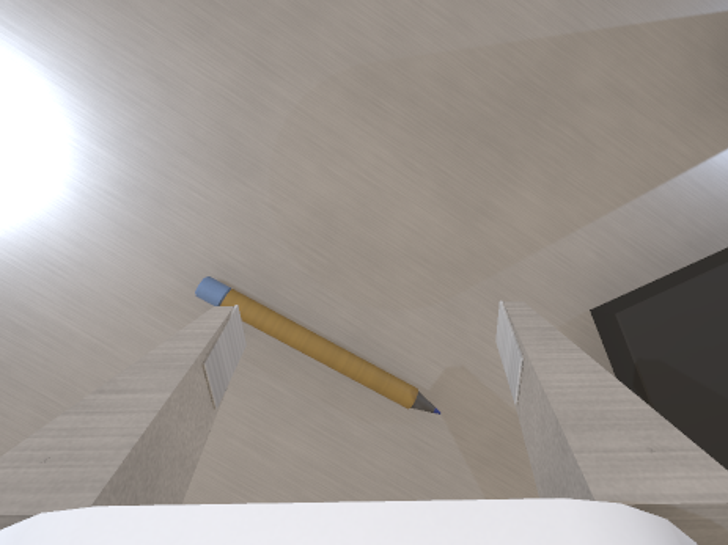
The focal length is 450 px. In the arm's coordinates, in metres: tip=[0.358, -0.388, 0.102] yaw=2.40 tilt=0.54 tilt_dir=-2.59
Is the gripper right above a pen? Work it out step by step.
Pen: pixel (315, 346)
Going straight down, the gripper lands at: (356, 304)
Error right in the picture ≈ -0.019 m
Error up in the picture ≈ -0.016 m
Picture right, in the arm's axes = (cos(yaw), sin(yaw)) = (cos(2.40), sin(2.40)) = (-0.737, 0.675)
Picture up, in the arm's axes = (-sin(yaw), cos(yaw)) = (-0.675, -0.737)
Move = error right · picture right + error up · picture up = -0.019 · (-0.737, 0.675) + (-0.016) · (-0.675, -0.737) = (0.025, -0.001) m
Target = tip + move = (0.358, -0.388) + (0.025, -0.001) = (0.383, -0.389) m
Length of the move = √(0.025² + (-0.001)²) = 0.025 m
Lined up (within 0.02 m)? 0.025 ≥ 0.02, so no
